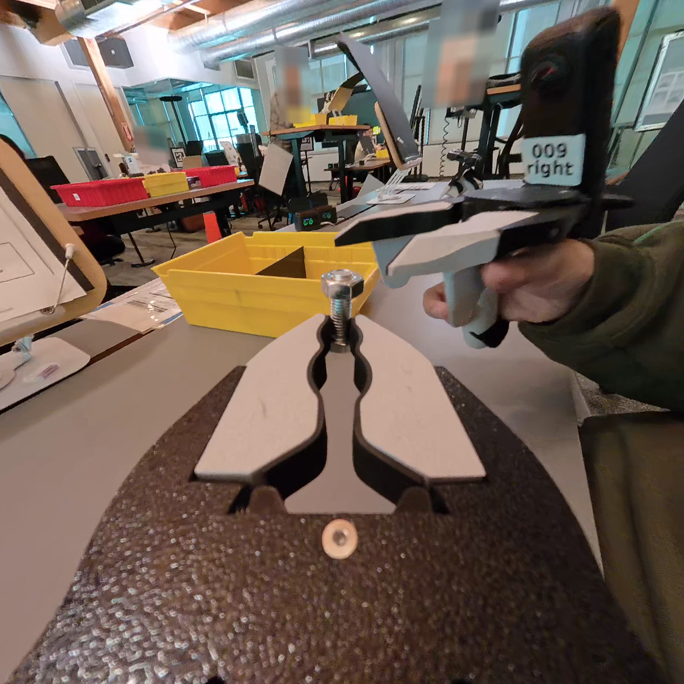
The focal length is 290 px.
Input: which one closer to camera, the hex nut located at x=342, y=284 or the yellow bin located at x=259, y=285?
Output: The hex nut is closest.
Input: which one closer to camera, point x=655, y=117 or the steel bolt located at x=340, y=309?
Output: The steel bolt located at x=340, y=309 is closest.
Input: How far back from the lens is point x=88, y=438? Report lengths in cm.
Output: 29.9 centimeters from the camera.
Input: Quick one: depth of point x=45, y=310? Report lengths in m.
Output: Roughly 0.325 meters from the viewpoint.
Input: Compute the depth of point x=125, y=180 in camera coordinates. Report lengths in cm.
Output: Depth: 150.7 centimeters.
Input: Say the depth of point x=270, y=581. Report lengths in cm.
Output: About 4.4 centimeters.
